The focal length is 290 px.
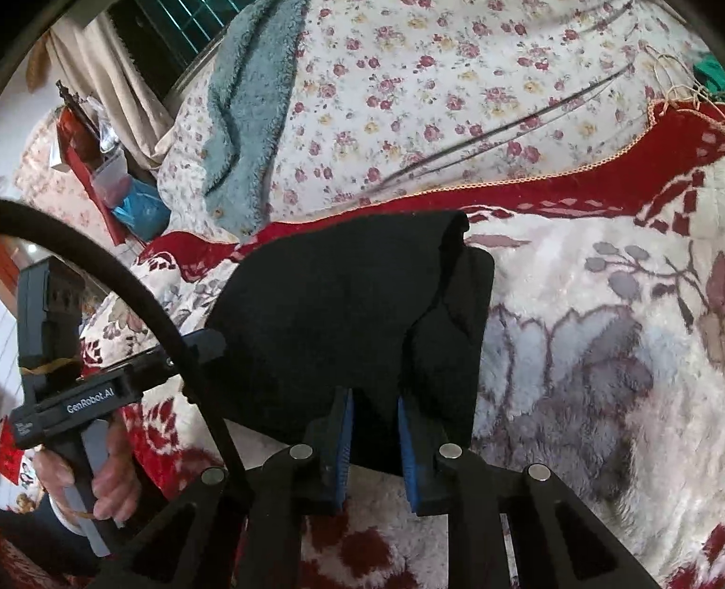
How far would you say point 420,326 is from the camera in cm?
11.7

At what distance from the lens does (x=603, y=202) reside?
234 millimetres

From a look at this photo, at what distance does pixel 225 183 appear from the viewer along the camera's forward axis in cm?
60.8

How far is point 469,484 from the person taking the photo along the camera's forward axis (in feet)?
0.188

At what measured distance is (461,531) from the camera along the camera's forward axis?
0.044m

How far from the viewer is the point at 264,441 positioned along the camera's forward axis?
18.0cm

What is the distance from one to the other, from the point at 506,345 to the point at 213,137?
2.494ft

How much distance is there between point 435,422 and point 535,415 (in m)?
0.070

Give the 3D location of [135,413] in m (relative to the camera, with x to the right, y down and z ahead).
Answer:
(-0.341, 0.165, 0.306)

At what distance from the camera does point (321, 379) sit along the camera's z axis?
0.426ft

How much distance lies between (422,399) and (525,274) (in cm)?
13.9

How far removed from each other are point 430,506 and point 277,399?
0.108 meters

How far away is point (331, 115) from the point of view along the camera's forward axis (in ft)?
1.464

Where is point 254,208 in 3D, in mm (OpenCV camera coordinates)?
(-224, -182, 561)

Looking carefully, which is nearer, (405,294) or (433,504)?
(433,504)

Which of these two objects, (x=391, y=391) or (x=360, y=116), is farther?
(x=360, y=116)

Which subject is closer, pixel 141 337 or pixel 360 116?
pixel 360 116
